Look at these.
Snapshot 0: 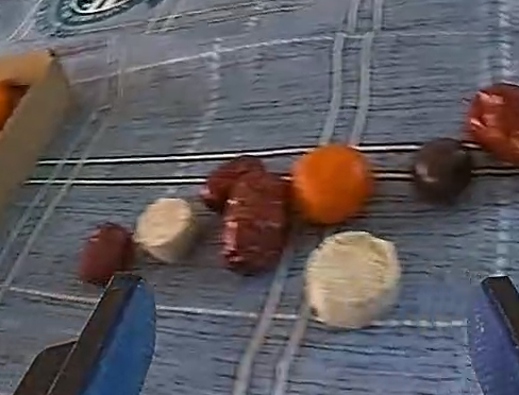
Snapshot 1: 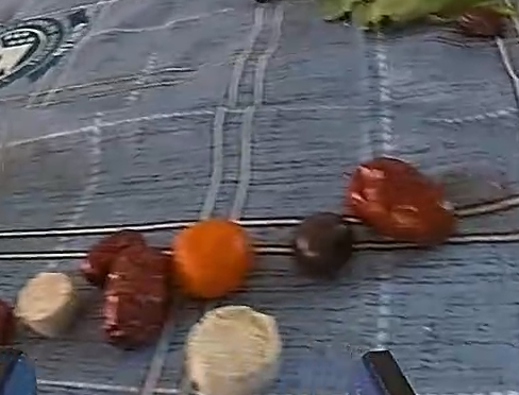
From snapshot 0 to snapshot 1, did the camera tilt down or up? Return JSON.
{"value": "up"}
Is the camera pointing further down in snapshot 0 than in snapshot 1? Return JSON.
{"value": "yes"}
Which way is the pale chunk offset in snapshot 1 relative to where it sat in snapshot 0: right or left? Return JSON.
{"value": "left"}
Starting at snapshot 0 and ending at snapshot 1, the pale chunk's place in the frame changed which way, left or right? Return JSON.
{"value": "left"}
